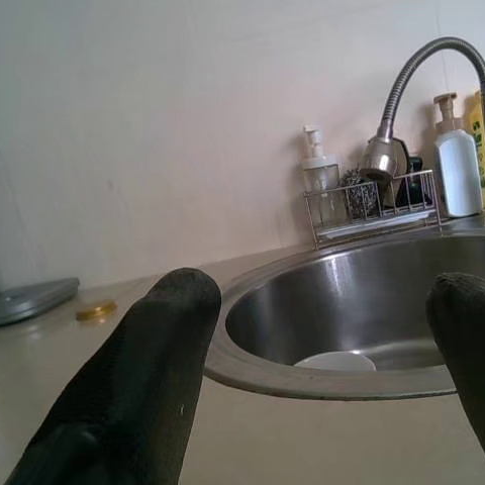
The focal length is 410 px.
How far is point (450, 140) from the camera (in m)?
0.61
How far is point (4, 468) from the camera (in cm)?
23.5
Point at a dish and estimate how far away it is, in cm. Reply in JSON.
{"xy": [335, 360], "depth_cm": 52.9}
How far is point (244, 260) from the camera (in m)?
0.67
